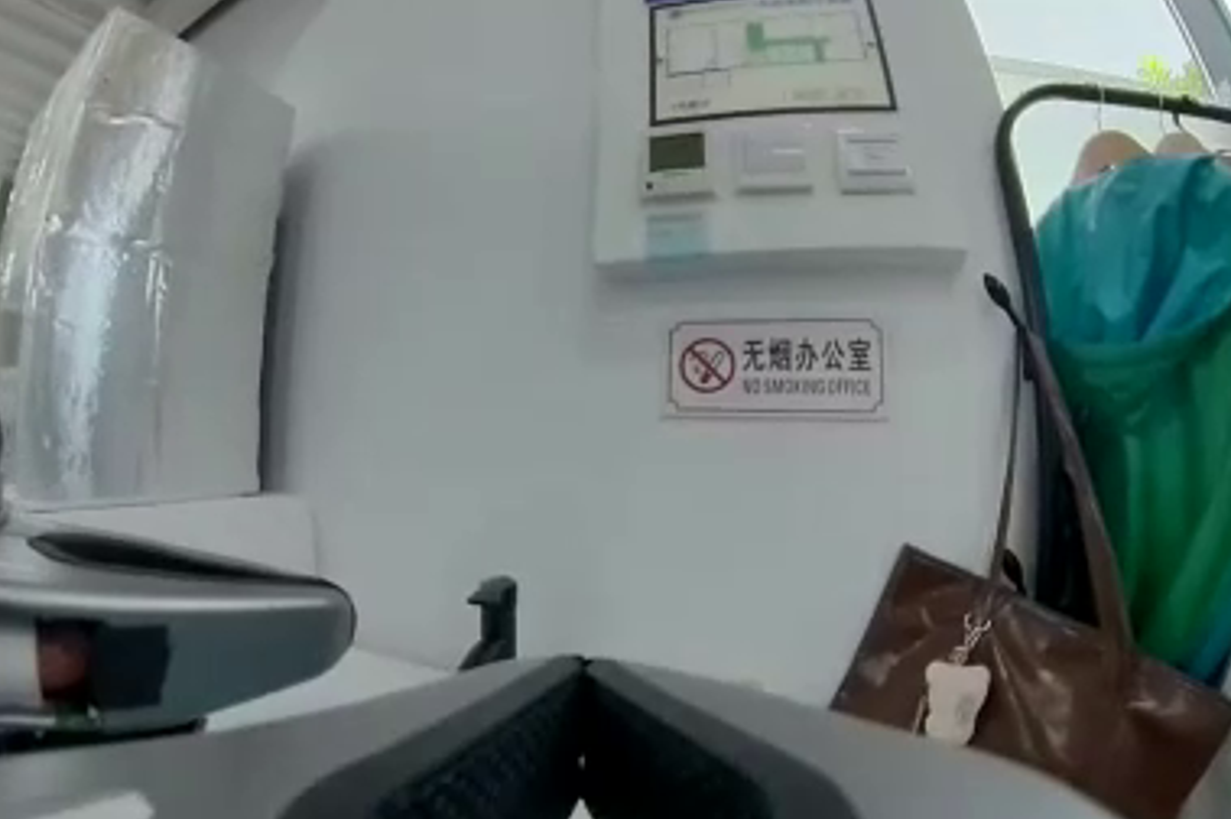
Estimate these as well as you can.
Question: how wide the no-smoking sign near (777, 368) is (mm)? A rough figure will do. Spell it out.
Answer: One hundred six millimetres.

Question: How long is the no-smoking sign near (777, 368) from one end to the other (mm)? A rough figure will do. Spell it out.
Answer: Two hundred thirty-seven millimetres.

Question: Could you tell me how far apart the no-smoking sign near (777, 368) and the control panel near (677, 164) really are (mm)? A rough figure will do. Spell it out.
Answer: Two hundred sixty-two millimetres.

